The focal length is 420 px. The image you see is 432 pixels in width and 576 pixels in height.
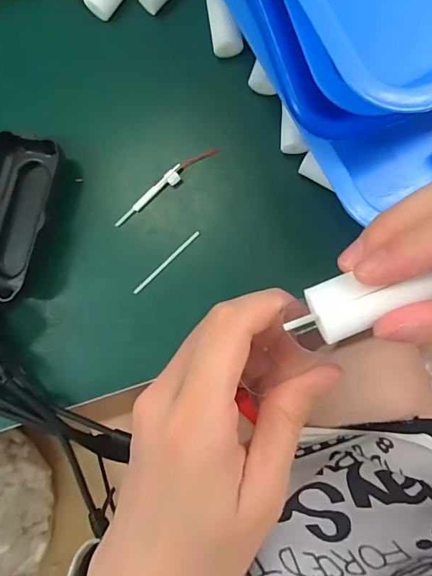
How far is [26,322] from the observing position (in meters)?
0.30

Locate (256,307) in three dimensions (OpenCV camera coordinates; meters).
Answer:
(0.015, 0.007, 0.154)

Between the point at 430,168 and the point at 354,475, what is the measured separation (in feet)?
0.78

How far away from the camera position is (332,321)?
0.438ft

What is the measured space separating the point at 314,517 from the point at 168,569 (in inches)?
7.40

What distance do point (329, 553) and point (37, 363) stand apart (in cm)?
23.0

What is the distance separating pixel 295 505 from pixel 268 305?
0.729 feet

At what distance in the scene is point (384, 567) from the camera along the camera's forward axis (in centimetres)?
26.5

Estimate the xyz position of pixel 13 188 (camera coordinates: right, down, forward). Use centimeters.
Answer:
(-14.6, -7.3, 30.4)

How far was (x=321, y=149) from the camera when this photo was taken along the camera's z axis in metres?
0.23

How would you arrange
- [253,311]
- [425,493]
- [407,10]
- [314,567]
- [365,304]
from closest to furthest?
[365,304] → [253,311] → [407,10] → [314,567] → [425,493]

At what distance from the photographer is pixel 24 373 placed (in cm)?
29.9

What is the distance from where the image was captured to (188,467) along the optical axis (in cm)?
14.2

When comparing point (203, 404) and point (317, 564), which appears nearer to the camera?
point (203, 404)

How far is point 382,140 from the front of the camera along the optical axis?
0.25 metres

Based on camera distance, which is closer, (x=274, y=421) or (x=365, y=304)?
(x=365, y=304)

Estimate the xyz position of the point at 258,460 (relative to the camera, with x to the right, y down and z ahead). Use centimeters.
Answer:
(1.6, 6.2, 15.9)

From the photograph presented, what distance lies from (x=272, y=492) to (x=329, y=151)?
0.562 ft

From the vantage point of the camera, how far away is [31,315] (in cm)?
30.3

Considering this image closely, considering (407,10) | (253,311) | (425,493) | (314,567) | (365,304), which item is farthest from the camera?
(425,493)

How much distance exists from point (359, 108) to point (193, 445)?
0.19 metres

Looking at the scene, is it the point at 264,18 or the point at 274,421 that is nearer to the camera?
the point at 274,421

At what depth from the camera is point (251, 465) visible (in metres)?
0.16
